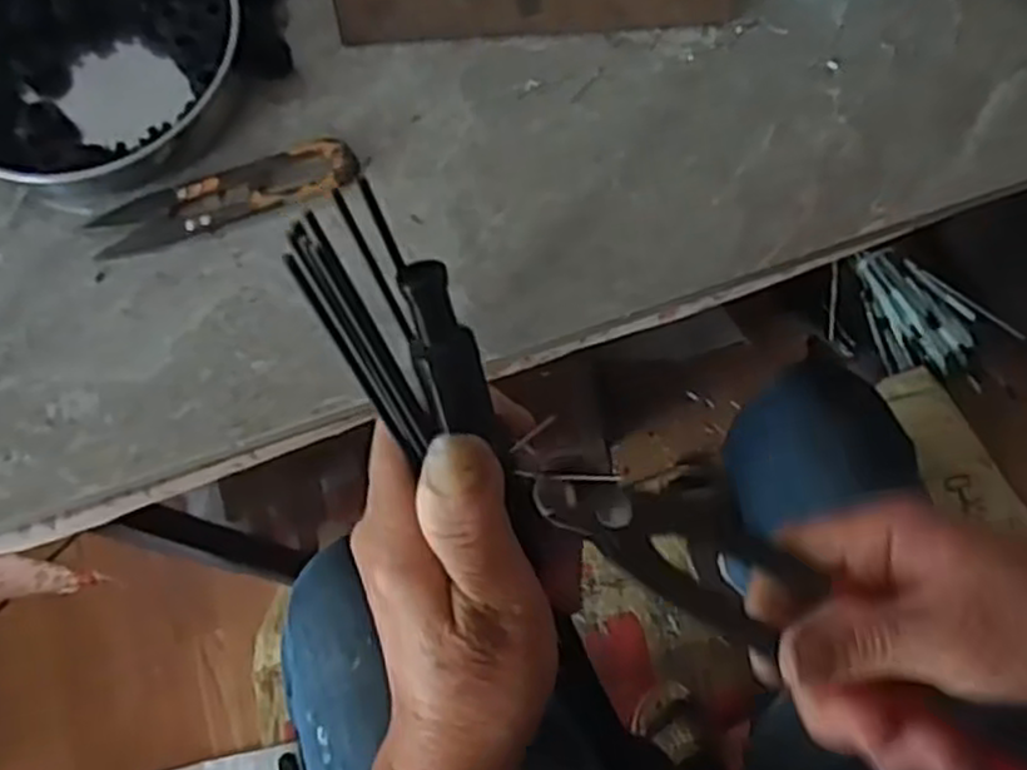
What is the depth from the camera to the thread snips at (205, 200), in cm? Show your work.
Opposite edges: (87, 231), (351, 148)
Actual span parallel to the image plane ≈ 12.2 cm
Apparent span = √((351 - 87)² + (231 - 148)²) = 277 px
Focal length ≈ 900 px
Depth = focal length × actual span / apparent span = 900 × 12.2 / 277 = 39.6 cm
